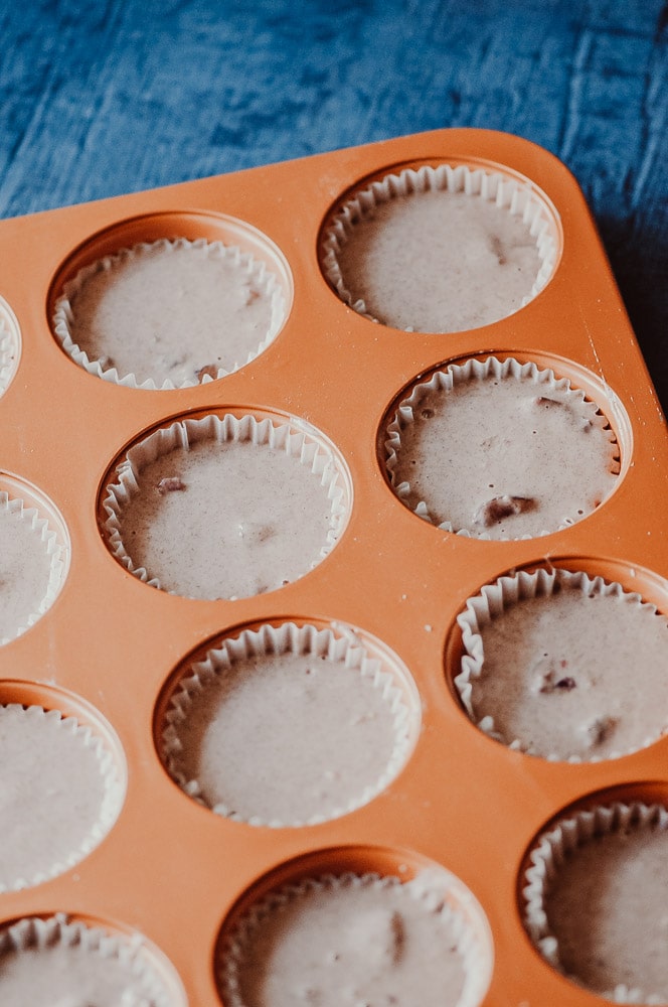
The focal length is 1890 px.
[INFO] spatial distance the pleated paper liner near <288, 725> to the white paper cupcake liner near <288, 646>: 2.5 centimeters
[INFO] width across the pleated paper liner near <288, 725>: 6.8 centimeters
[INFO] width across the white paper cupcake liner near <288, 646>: 6.6 centimeters
